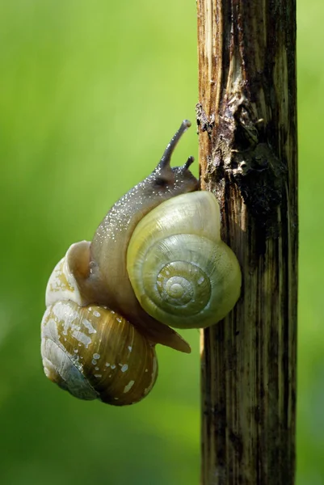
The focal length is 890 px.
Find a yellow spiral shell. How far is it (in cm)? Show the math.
Position in the image: (183, 263)
Edges: (174, 198), (193, 326)
Size in pixels = √((193 - 174)² + (326 - 198)²) = 129 px
Real size ≈ 1.8 cm
Depth = focal length × real size / size in pixels = 890 × 1.8 / 129 = 12.4 cm
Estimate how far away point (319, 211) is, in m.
0.175
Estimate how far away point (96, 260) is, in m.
0.140
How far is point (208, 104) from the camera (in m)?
0.118
